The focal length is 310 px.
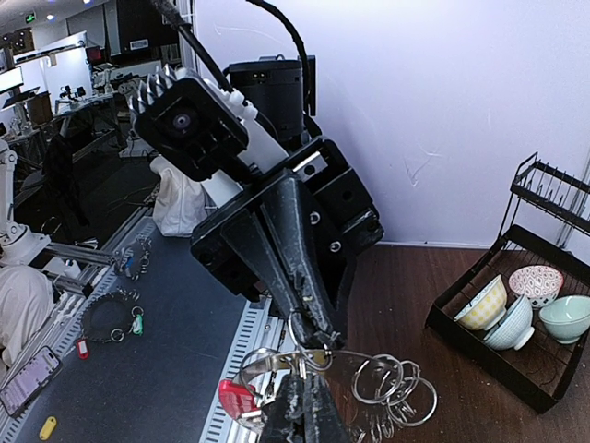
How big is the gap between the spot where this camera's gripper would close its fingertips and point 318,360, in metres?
0.013

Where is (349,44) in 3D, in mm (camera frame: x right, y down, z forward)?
(103, -355, 568)

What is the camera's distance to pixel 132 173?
9.687 feet

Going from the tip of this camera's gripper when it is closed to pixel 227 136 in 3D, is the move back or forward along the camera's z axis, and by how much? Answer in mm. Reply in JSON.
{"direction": "forward", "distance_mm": 41}

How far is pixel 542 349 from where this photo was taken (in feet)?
1.404

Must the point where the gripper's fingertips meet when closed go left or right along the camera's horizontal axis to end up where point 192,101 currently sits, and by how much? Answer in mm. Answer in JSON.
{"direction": "left", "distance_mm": 45}

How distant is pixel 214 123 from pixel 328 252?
85 millimetres

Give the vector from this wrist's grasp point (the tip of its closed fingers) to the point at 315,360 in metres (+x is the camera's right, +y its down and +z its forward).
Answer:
(0.004, -0.005, 0.010)

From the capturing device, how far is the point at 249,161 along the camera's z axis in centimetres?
16.6

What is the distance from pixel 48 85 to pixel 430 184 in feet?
13.405

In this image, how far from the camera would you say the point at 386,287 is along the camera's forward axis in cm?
61.6

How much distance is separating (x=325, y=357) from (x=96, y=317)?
63.4 centimetres

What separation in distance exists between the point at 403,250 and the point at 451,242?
0.174m

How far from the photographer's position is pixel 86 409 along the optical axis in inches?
14.68

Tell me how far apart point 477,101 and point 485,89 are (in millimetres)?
34

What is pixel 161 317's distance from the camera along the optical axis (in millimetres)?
556

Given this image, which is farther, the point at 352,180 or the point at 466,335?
the point at 466,335

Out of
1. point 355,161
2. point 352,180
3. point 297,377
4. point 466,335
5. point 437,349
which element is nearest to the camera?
point 297,377

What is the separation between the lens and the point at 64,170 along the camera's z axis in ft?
5.351

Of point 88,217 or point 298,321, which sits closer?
point 298,321

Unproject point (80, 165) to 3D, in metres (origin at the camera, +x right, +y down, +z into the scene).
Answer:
(-2.718, -0.659, 3.208)

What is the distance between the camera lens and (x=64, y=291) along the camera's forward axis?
0.593 m

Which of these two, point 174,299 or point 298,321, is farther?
point 174,299

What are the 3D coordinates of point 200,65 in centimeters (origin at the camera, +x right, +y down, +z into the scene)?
(-21.9, -34.0, 61.5)

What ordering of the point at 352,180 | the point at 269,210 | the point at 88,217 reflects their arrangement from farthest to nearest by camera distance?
the point at 88,217 > the point at 352,180 > the point at 269,210

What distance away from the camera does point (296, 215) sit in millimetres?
135

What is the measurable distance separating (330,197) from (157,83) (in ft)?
0.348
